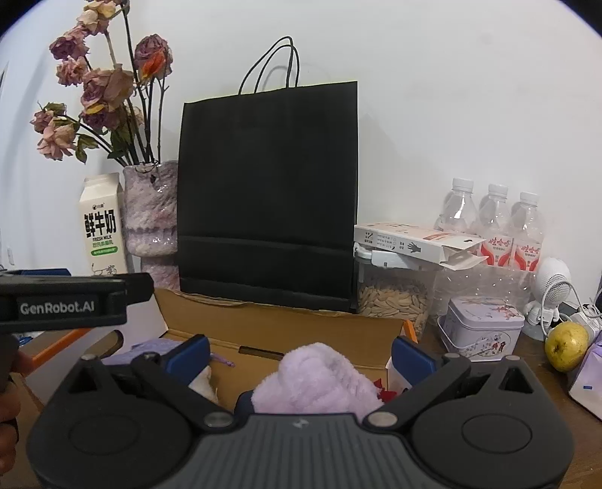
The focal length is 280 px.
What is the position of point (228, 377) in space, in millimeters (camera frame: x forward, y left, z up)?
(292, 83, -120)

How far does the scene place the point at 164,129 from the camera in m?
0.46

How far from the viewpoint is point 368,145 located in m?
0.39

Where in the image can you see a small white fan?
(551,286)

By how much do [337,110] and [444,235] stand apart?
7.72 inches

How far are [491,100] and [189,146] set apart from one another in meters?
0.48

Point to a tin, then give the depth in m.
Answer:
(484,325), 0.290 m

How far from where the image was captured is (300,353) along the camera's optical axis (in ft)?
0.53

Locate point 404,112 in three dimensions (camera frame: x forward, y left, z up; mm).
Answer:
(361, -157, 246)

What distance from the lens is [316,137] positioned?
298 mm

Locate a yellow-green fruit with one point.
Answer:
(566, 346)

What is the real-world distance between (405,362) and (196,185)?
0.35m

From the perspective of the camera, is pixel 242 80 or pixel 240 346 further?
pixel 242 80

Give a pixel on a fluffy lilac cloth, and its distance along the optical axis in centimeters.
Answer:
[316,380], 14.4 centimeters

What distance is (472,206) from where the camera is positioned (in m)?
0.36

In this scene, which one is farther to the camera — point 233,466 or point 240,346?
point 240,346

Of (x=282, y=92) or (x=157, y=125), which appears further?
(x=157, y=125)

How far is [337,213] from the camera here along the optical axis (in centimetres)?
31.8

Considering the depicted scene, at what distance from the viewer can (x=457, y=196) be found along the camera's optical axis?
0.36 m

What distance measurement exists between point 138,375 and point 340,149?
29.4 cm

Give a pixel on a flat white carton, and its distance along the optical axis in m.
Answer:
[414, 241], 0.294 m

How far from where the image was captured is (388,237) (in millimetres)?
323
